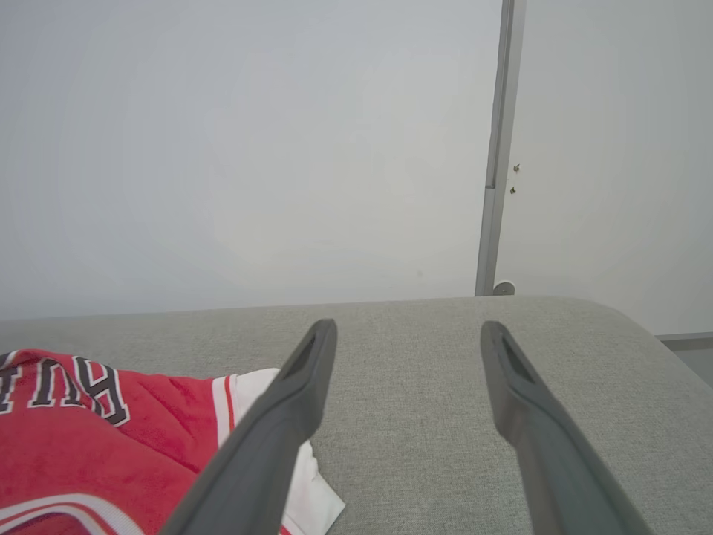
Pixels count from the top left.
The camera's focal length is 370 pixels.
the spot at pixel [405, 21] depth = 45 cm
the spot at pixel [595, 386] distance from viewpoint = 30 cm
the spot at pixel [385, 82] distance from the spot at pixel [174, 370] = 42 cm
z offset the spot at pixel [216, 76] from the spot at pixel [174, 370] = 13 cm
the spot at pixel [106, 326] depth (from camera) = 45 cm
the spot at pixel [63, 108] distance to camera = 50 cm
